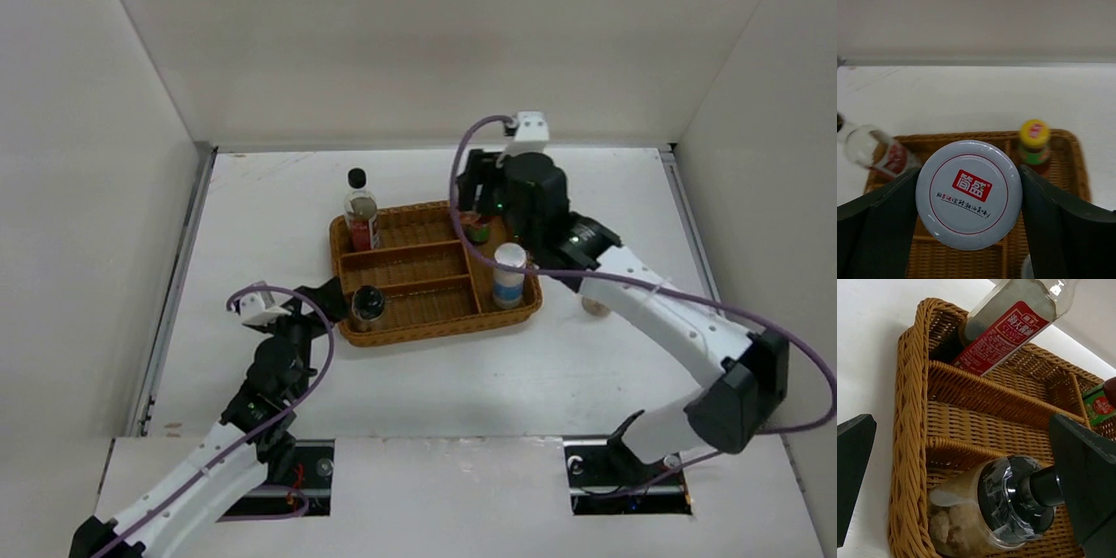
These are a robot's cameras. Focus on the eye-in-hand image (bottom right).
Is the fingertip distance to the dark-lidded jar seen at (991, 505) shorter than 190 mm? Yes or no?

Yes

